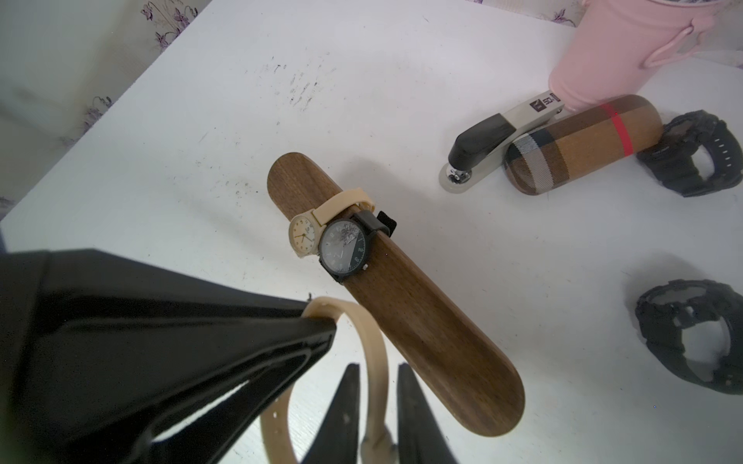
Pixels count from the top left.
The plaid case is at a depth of 10.2 inches.
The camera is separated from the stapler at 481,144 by 9.7 inches.
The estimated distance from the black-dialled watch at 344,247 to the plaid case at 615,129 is 11.5 inches.
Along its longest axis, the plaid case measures 6.3 inches.
